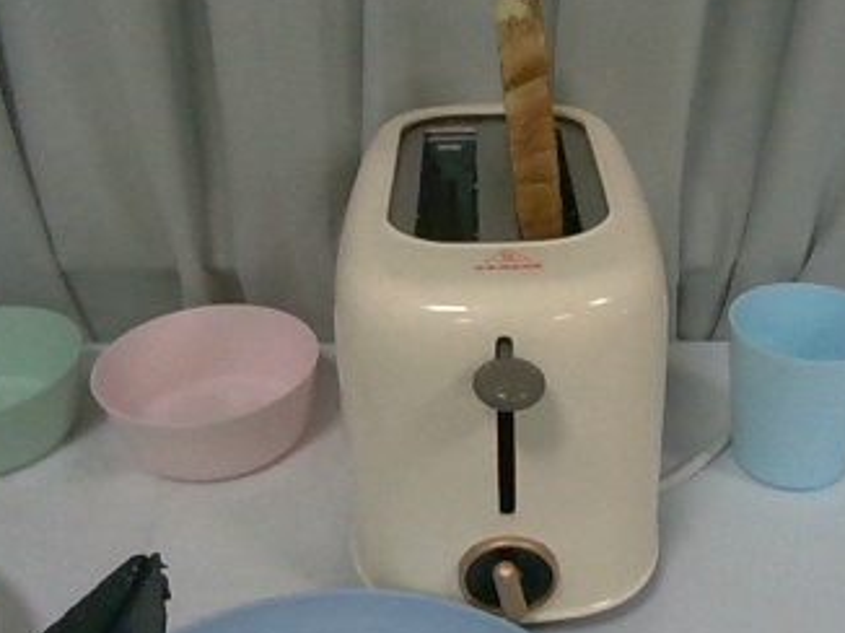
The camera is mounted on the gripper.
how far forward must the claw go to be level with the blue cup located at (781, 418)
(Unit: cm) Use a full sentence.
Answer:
Looking down the gripper's axis, the fingertips are behind the blue cup located at (781, 418) by 32.7 cm.
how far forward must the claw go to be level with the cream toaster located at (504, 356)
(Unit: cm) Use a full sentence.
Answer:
Looking down the gripper's axis, the fingertips are behind the cream toaster located at (504, 356) by 22.5 cm.
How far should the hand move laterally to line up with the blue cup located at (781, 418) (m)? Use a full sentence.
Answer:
The lateral offset of the blue cup located at (781, 418) from the gripper fingertips is 0.142 m right.
